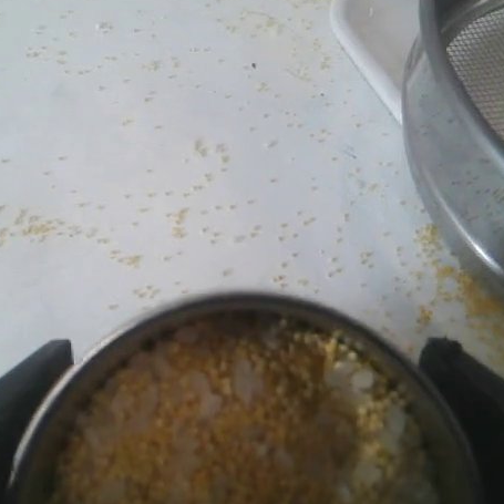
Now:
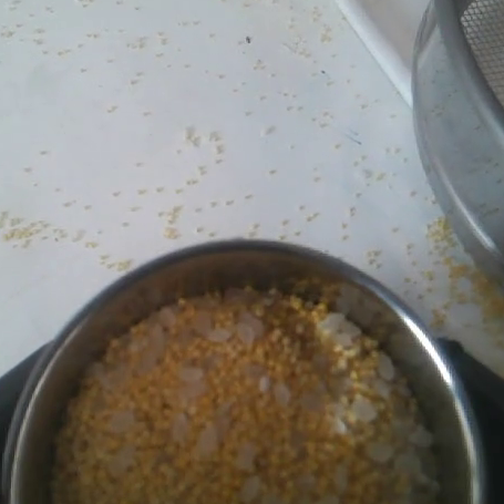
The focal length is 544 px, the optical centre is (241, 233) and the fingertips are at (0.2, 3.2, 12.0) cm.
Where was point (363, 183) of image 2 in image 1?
[357, 192]
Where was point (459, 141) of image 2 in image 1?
[446, 155]
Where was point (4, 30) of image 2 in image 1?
[30, 51]
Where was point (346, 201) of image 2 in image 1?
[341, 207]
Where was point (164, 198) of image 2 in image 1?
[172, 201]
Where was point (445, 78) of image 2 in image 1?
[432, 99]
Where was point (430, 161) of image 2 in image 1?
[419, 173]
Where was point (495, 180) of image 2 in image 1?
[483, 189]
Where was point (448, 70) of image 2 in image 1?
[434, 92]
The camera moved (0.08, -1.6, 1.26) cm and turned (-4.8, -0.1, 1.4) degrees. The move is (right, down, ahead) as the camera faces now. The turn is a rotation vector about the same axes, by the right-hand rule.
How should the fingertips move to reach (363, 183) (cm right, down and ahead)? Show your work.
Match in image 1: (357, 192)
Lens distortion: small
Without the rotation = (357, 192) rotated by (4.8, 0.1, -1.4) degrees = (358, 143)
Parallax in y = 143 − 183 = -40 px
Pixels from centre = 143 − 233 = -90 px
Depth = (focal length × move down − pixels from centre × move ahead) / parallax = (544 × (-1.6) − (-90) × 1.26) / (-40) = (-870.4 − (-113.4)) / (-40) = -757 / (-40) = 18.9 cm
Right of the camera = (x − centre x) × depth / focal length = (363 − 241) × 18.9 / 544 = 4.2 cm
Down from the camera = (y − centre y) × depth / focal length = (183 − 233) × 18.9 / 544 = -1.7 cm
Offset = (right, down, depth) − fingertips = (4.2, -1.7, 18.9) − (0.2, 3.2, 12.0) = (4.0, -4.9, 6.9) cm
Between the fingers? no
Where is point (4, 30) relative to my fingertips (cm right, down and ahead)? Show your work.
Match in image 1: (30, 51)
Lens distortion: small
Without the rotation = (30, 51) rotated by (4.8, 0.1, -1.4) degrees = (19, 4)
Parallax in y = 4 − 30 = -26 px
Pixels from centre = 4 − 233 = -229 px
Depth = (focal length × move down − pixels from centre × move ahead) / parallax = (544 × (-1.6) − (-229) × 1.26) / (-26) = (-870.4 − (-288.54)) / (-26) = -581.86 / (-26) = 22.4 cm
Right of the camera ≈ -9.6 cm
Down from the camera ≈ -8.2 cm
Offset = (right, down, depth) − fingertips = (-9.6, -8.2, 22.4) − (0.2, 3.2, 12.0) = (-9.8, -11.4, 10.4) cm
Between the fingers? no
